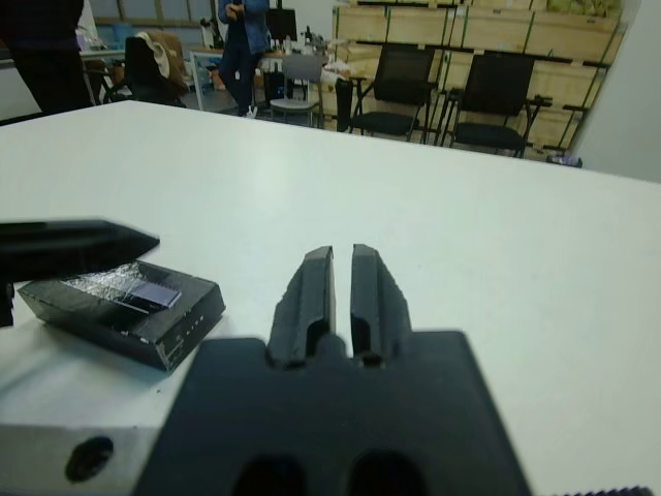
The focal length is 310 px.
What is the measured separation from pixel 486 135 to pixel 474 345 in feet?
8.172

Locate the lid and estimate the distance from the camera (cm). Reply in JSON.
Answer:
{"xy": [143, 292], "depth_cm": 19.5}

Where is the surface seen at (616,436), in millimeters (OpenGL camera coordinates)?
(154, -96, -167)

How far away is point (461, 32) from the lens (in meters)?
2.426

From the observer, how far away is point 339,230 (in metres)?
0.329

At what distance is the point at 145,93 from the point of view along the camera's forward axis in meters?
2.252

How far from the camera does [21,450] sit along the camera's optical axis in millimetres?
141

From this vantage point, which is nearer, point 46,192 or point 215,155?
point 46,192

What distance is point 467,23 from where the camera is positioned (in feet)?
7.770

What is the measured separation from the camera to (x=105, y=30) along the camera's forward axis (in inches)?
131.15

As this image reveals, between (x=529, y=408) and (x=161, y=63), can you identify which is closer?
(x=529, y=408)

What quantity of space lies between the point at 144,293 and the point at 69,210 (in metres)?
0.230

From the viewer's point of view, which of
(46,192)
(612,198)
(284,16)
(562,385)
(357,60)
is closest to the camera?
(562,385)

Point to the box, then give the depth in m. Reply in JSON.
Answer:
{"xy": [155, 313], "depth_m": 0.183}

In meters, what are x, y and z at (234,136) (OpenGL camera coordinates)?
(-0.202, 0.244, -0.583)

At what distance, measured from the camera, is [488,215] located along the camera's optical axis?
0.379 metres

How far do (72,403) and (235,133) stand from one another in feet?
1.799

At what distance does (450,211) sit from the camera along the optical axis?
0.381 metres

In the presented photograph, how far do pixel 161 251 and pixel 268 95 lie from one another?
3876mm
